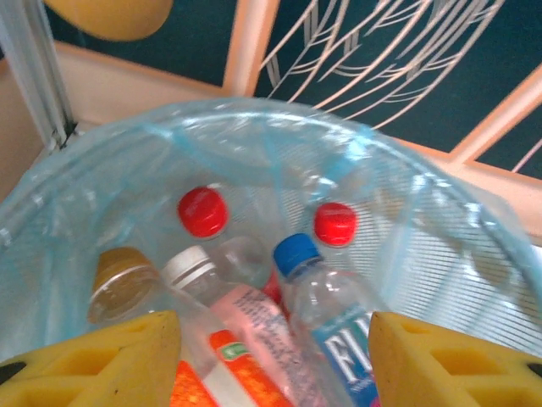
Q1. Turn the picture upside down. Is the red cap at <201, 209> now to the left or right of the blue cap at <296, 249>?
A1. right

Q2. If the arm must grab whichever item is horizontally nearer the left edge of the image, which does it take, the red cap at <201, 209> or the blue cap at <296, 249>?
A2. the red cap

